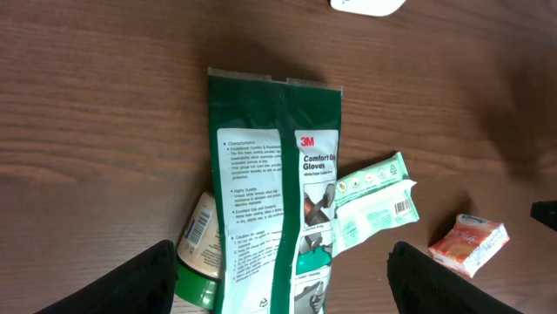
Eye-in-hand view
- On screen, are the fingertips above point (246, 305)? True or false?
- True.
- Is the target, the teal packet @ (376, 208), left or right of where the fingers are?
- Right for the teal packet @ (376, 208).
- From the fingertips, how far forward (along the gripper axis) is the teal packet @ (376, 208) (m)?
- Around 0.19 meters forward.
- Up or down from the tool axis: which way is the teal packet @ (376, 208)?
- Go down.
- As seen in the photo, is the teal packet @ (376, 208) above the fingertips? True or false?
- True.
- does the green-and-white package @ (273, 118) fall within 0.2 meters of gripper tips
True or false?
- true
